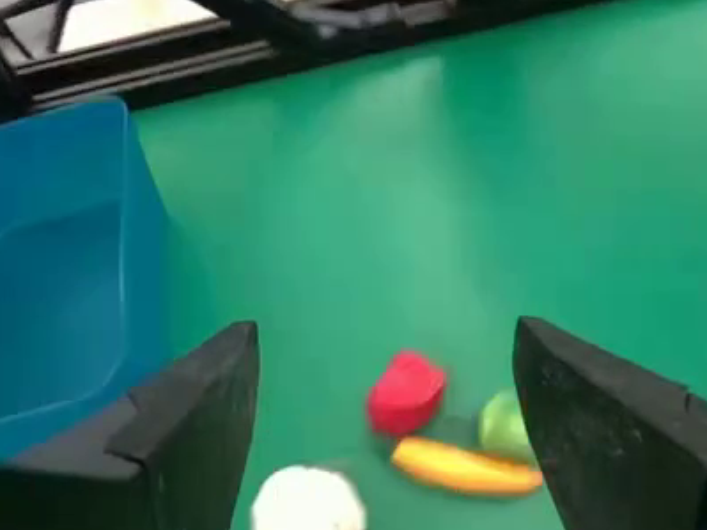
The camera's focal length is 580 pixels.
the blue bin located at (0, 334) distance to camera: 318 millimetres
TCP lateral offset to the blue bin: 191 millimetres left
